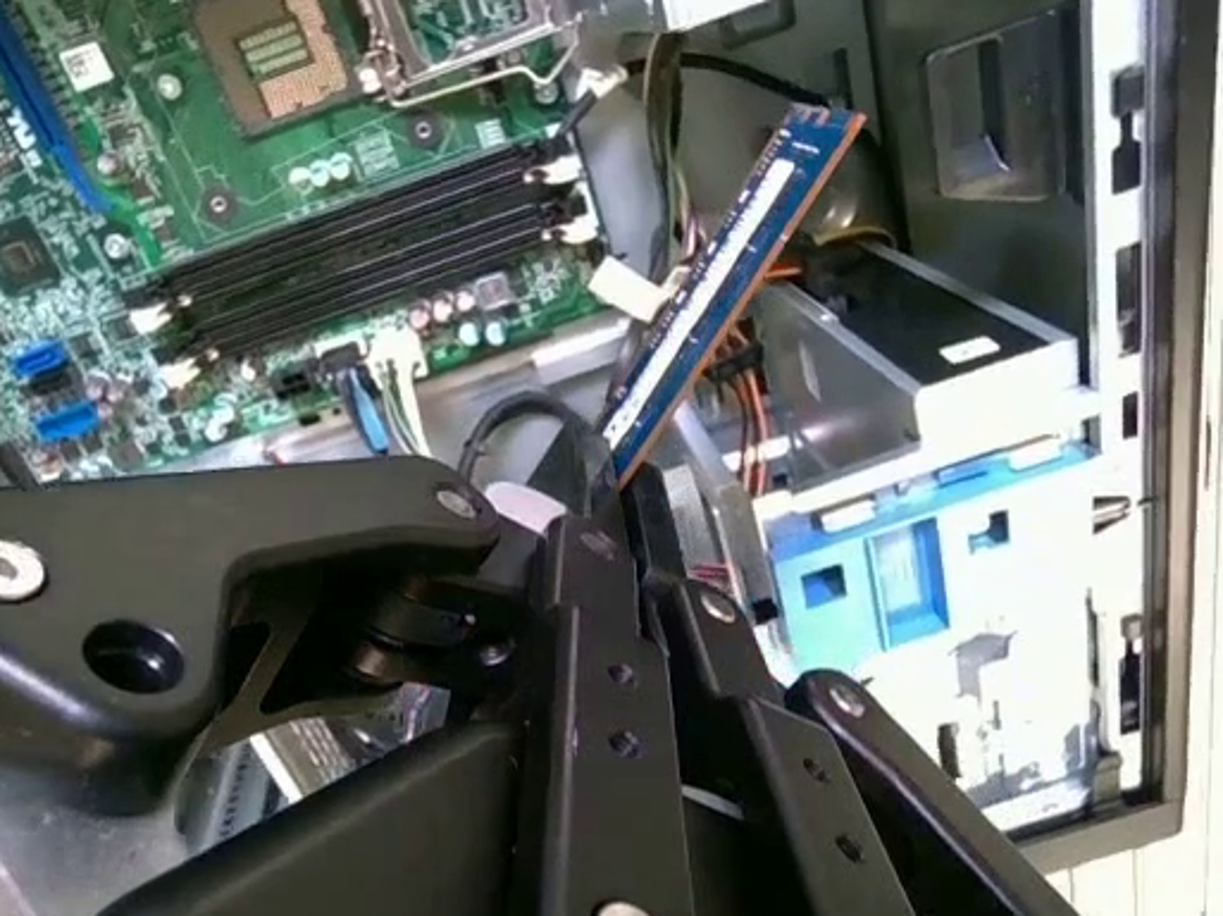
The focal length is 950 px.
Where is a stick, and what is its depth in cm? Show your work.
Location: (737, 282)
Endpoints: (613, 456), (830, 108)
Size in pixels = sqrt((830 - 613)^2 + (456 - 108)^2) = 410 px
Actual size: about 6.1 cm
Distance from the camera = focal length * actual size / size in pixels = 950 * 6.1 / 410 = 14.1 cm
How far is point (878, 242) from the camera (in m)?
0.321
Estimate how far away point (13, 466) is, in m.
0.353
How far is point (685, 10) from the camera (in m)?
0.183
